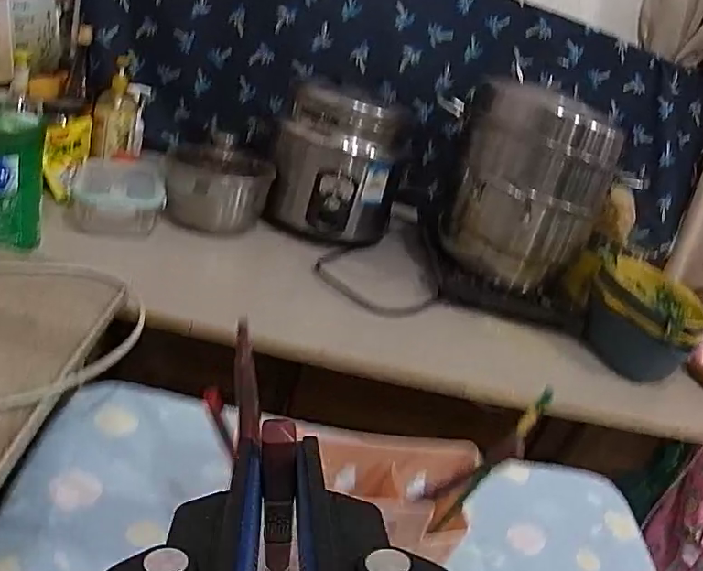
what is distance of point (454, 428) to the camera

863 millimeters, roughly.

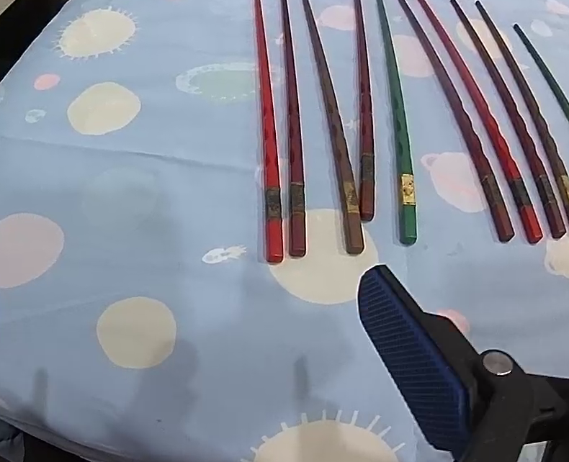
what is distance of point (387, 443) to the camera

166 millimeters, roughly.

